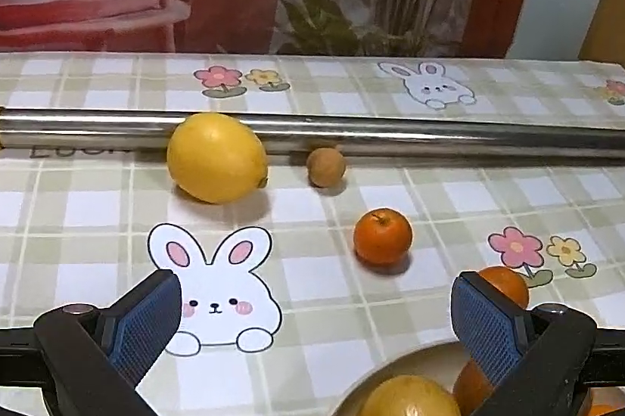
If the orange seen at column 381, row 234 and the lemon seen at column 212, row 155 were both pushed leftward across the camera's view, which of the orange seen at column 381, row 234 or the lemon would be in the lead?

the lemon

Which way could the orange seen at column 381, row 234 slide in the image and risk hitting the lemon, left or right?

left

